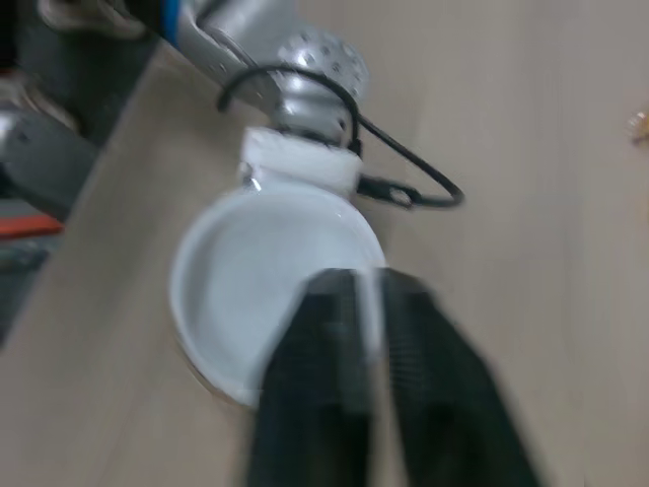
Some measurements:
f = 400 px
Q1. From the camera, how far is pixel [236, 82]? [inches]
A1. 9.3in

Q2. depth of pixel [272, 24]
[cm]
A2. 23.6cm

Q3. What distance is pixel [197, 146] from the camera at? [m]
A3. 0.292m

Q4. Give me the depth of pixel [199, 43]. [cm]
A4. 23.6cm

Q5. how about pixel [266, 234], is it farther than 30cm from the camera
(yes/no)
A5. no

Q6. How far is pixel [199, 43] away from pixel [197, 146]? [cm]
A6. 7.6cm

